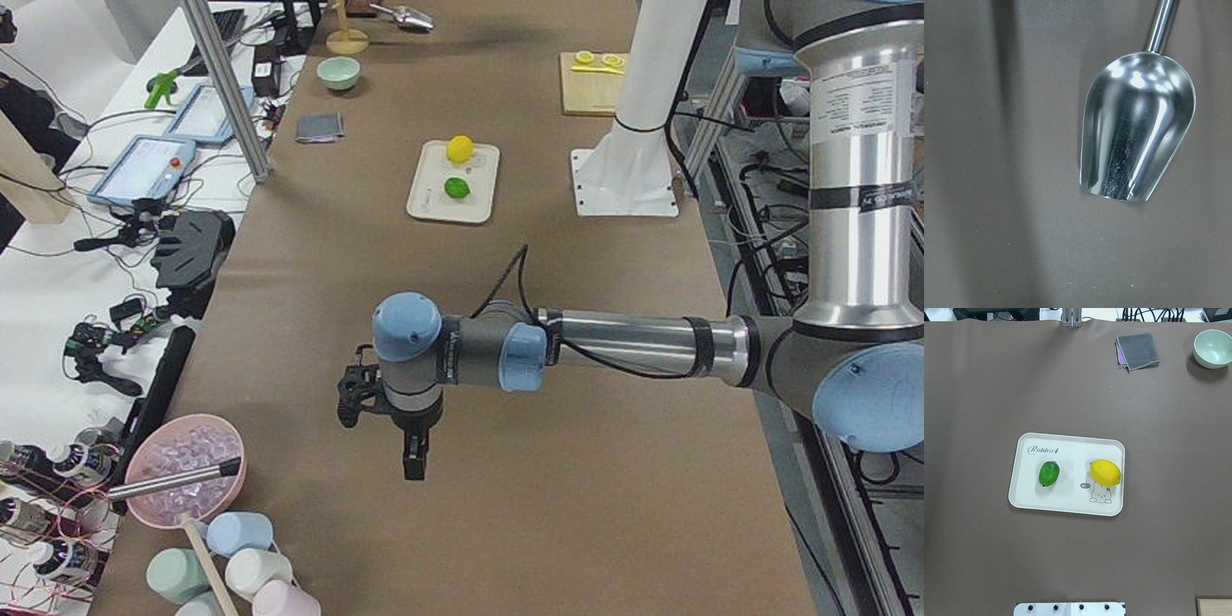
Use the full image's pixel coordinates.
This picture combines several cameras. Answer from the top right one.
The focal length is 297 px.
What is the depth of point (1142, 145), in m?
0.284
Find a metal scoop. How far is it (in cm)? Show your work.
Position in the image: (1135, 127)
Endpoints: (1096, 77), (1190, 124)
Size in pixels = sqrt((1190 - 1096)**2 + (124 - 77)**2) = 105 px
True size ~ 9.7 cm
Depth = focal length * true size / size in pixels = 297 * 9.7 / 105 = 27.4 cm
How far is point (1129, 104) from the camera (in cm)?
27.6
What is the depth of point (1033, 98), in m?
0.306
